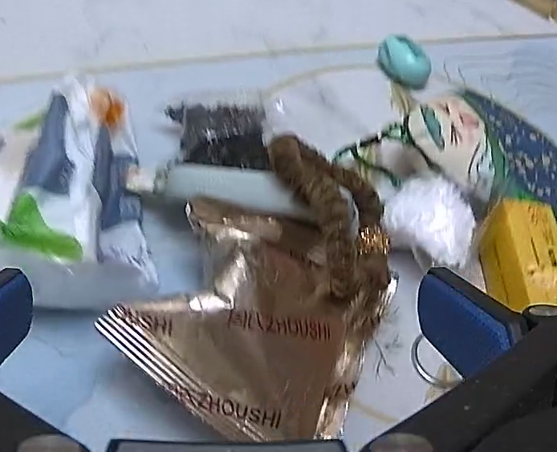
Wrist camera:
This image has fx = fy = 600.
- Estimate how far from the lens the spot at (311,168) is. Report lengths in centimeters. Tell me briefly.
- Close to 23.1 cm.
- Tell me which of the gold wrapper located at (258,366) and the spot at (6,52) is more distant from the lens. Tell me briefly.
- I'd go with the spot at (6,52).
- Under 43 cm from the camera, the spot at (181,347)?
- yes
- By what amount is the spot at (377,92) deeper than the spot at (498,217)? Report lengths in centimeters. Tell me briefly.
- 8.7 cm, approximately.
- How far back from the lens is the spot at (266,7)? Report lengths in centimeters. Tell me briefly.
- About 40.7 cm from the camera.
